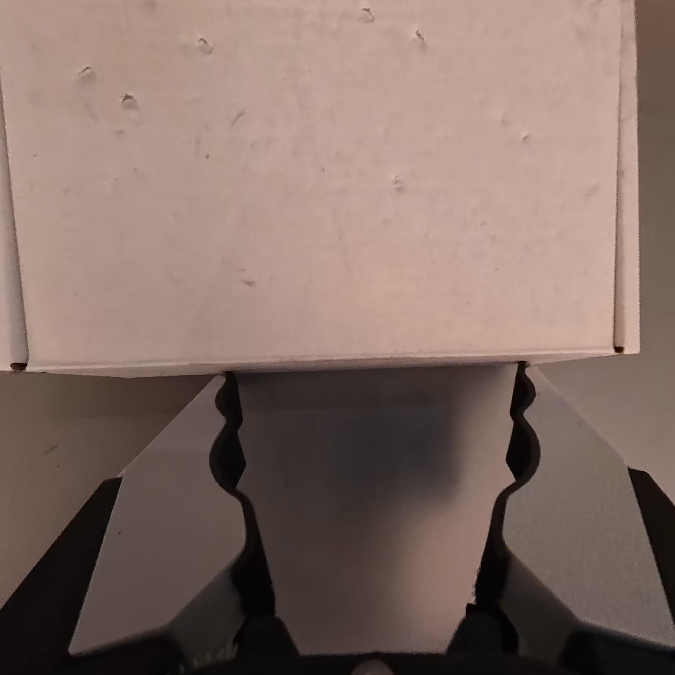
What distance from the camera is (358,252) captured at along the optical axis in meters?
0.106

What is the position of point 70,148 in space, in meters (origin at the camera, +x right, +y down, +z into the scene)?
(-0.060, -0.041, 0.110)

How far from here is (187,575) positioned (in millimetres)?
65

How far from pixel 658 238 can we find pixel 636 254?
7.5 centimetres

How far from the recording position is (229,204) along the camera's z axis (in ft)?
0.355

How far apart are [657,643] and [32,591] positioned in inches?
3.69

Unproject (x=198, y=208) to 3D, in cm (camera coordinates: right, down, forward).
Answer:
(-3.2, -2.9, 10.8)

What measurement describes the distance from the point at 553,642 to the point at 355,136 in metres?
0.112

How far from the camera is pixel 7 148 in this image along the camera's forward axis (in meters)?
0.110

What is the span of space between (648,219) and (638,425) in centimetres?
8.1

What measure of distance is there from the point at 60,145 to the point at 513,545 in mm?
129

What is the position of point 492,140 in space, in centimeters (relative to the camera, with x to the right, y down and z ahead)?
(3.9, -4.7, 10.7)

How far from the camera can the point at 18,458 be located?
157 millimetres

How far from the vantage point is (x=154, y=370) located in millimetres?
113

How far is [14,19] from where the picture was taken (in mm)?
112

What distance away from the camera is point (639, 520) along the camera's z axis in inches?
2.62

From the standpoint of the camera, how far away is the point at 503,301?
0.104 m

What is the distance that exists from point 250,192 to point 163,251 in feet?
0.082
